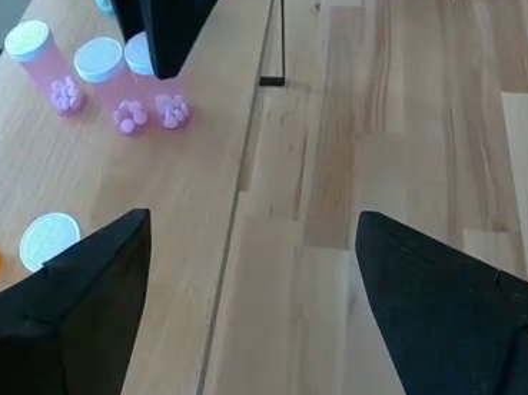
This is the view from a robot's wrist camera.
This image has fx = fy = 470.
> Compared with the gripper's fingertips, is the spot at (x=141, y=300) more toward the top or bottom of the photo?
bottom
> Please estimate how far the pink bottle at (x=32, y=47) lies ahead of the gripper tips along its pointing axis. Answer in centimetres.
16.8 centimetres
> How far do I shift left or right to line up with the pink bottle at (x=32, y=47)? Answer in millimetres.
117 millimetres left
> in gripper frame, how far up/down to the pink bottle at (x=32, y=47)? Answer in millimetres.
22 millimetres up
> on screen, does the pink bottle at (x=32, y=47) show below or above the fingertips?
above
